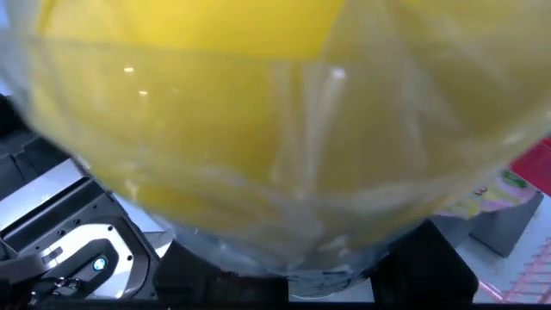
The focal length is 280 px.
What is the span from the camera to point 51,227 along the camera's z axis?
1.331 feet

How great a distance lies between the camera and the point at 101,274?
39.1cm

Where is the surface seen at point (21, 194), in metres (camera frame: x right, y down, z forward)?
(-0.380, 0.060, 0.427)

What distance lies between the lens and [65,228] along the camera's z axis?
407 mm

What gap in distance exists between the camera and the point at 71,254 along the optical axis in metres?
0.39

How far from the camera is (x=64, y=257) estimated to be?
1.274 ft

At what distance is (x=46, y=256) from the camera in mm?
386

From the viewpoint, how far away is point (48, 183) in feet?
1.44

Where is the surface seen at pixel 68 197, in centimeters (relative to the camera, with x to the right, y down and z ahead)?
(-31.3, 6.6, 43.0)

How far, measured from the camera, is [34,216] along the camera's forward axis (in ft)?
1.35

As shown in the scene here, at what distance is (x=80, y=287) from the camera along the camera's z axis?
0.38 metres

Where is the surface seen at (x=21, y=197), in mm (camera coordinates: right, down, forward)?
(-377, 65, 424)
